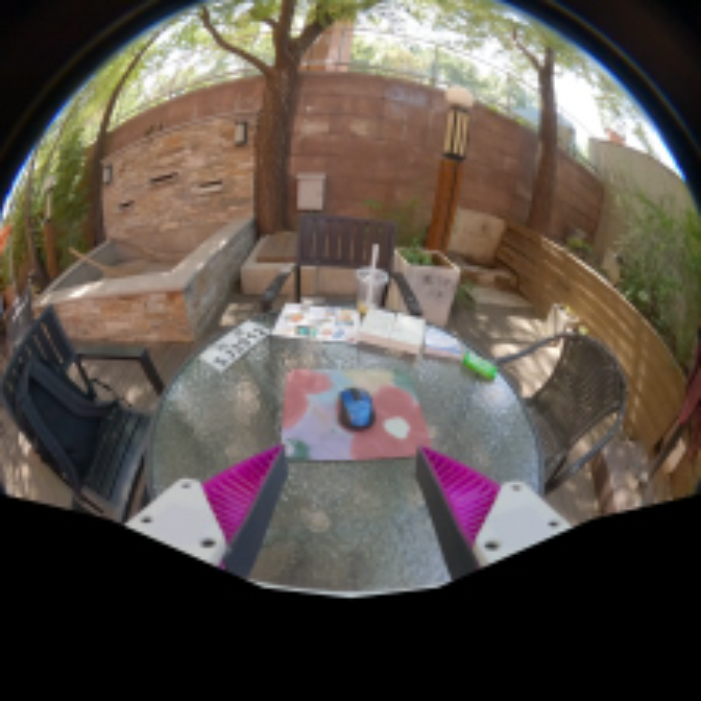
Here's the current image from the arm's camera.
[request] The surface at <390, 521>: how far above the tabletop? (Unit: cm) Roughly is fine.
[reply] 0 centimeters
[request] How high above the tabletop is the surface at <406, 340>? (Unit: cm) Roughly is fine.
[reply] 3 centimeters
